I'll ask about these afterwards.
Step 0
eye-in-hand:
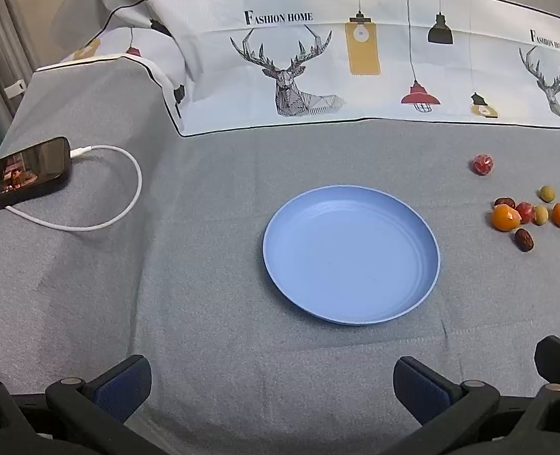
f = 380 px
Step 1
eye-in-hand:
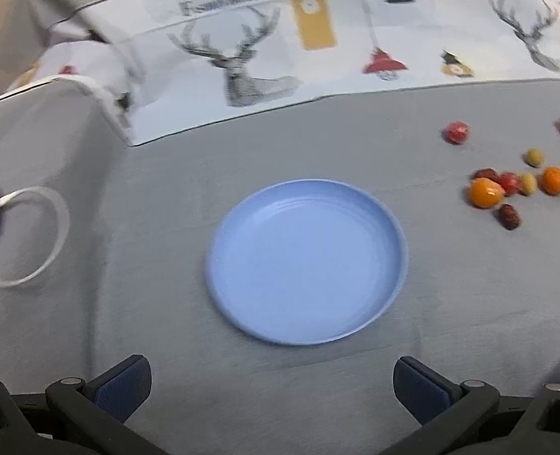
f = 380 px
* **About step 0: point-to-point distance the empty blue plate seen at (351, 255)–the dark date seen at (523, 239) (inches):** 9
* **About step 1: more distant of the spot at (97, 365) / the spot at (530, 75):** spot at (530, 75)
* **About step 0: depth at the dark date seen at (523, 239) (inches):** 17
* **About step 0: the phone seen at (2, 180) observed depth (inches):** 11
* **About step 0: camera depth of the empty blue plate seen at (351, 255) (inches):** 17
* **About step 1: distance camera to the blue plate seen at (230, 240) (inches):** 16
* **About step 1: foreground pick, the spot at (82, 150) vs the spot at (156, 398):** spot at (156, 398)
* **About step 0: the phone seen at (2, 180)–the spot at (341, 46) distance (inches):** 24
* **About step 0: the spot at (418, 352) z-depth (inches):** 13
